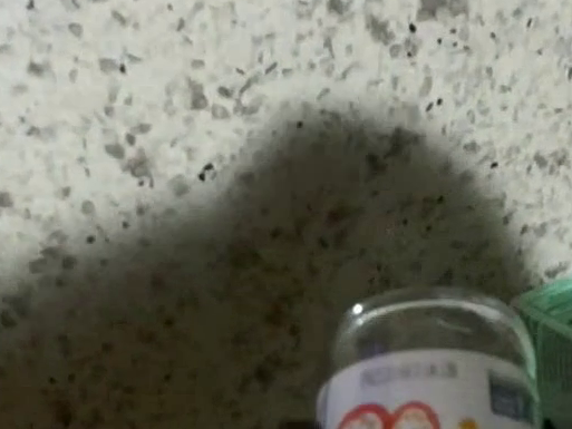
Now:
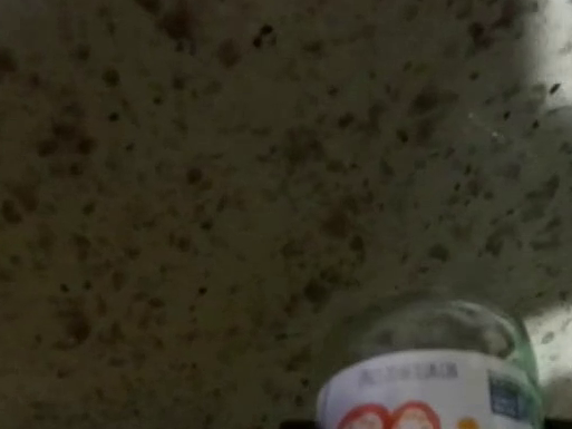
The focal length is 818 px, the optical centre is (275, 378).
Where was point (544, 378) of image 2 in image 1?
out of view
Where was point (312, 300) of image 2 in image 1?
[261, 380]
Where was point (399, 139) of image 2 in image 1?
[320, 245]
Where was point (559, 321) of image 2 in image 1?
hidden
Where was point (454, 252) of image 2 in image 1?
hidden
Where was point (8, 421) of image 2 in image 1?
out of view
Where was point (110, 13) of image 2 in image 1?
[86, 161]
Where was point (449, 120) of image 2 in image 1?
[359, 228]
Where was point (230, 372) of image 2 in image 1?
out of view
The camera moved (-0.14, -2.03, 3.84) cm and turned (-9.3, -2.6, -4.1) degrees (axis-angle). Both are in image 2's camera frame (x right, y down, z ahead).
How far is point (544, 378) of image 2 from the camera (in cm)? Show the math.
Same point in image 1: out of view, so can't triangulate
Depth by eye ≈ 25.8 cm
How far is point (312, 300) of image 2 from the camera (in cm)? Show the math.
Same point in image 1: (261, 380)
Lens distortion: small
Without the rotation = (261, 380) rotated by (9.3, 2.6, 4.1) degrees = (303, 246)
Disparity in y = 246 − 300 = -54 px
Pixels from centre = 246 − 378 = -132 px
Depth = (focal length × move down − pixels from centre × move ahead) ÷ disparity = (818 × (-2.03) − (-132) × 3.84) ÷ (-54) = (-1660.54 − (-506.88)) ÷ (-54) = -1153.66 ÷ (-54) = 21.4 cm
